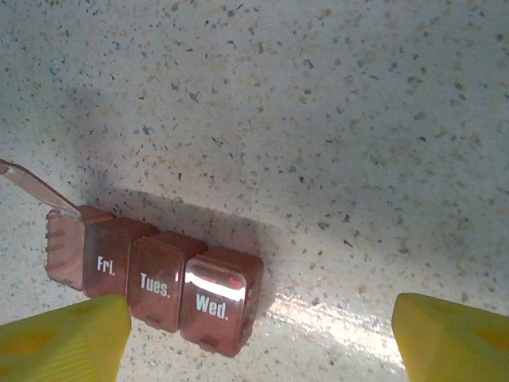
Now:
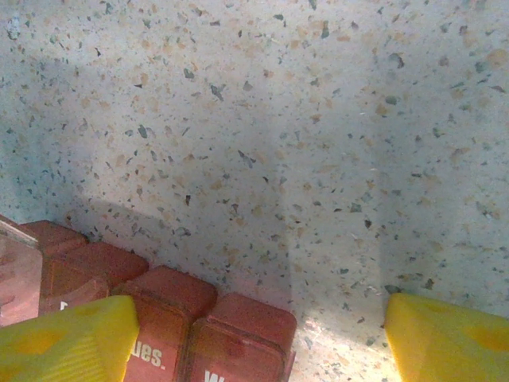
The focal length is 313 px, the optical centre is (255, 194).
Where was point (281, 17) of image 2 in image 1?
[231, 42]
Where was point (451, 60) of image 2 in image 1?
[342, 60]
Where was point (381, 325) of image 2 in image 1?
[318, 253]
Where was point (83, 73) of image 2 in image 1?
[103, 93]
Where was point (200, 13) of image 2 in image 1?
[179, 44]
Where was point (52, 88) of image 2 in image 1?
[82, 106]
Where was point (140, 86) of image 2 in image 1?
[142, 98]
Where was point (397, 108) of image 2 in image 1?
[312, 96]
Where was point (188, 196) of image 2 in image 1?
[180, 173]
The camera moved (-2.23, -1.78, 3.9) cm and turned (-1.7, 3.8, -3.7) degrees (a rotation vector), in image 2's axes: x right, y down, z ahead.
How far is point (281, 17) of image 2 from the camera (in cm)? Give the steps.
Match in image 1: (231, 42)
Lens distortion: small
Without the rotation = (231, 42) rotated by (1.7, -3.8, 3.7) degrees = (220, 27)
Disparity in x = 220 - 281 = -61 px
Pixels from centre = 220 - 255 = -35 px
Depth = (focal length · move right - pixels from centre · move ahead) / disparity = (313 · (-2.23) - (-35) · 3.9) / (-61) = (-697.99 - (-136.5)) / (-61) = -561.49 / (-61) = 9.2 cm
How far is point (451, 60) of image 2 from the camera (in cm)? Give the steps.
Match in image 1: (342, 60)
Lens distortion: small
Without the rotation = (342, 60) rotated by (1.7, -3.8, 3.7) degrees = (330, 57)
Disparity in x = 330 - 451 = -121 px
Pixels from centre = 330 - 255 = 75 px
Depth = (focal length · move right - pixels from centre · move ahead) / disparity = (313 · (-2.23) - 75 · 3.9) / (-121) = (-697.99 - 292.5) / (-121) = -990.49 / (-121) = 8.2 cm
